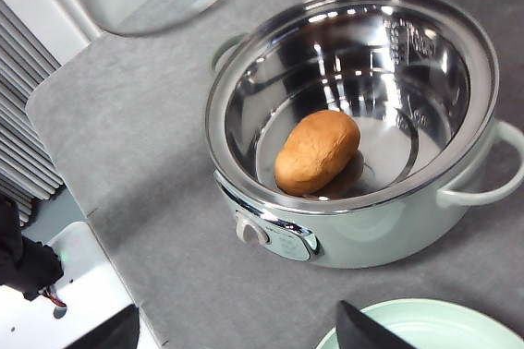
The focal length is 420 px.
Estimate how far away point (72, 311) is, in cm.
50.8
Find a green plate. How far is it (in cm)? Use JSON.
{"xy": [456, 335], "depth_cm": 35.1}
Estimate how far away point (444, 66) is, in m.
0.35
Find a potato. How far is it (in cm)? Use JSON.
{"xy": [322, 144], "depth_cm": 37.3}
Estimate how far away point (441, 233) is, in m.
0.36
